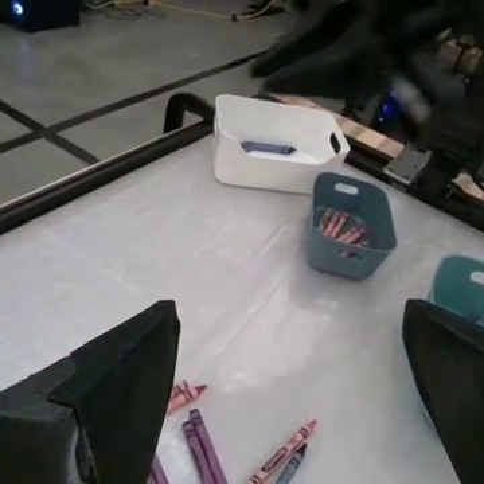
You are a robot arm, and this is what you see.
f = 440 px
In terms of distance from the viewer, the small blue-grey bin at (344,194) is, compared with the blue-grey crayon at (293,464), farther.
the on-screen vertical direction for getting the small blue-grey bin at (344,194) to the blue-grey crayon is down
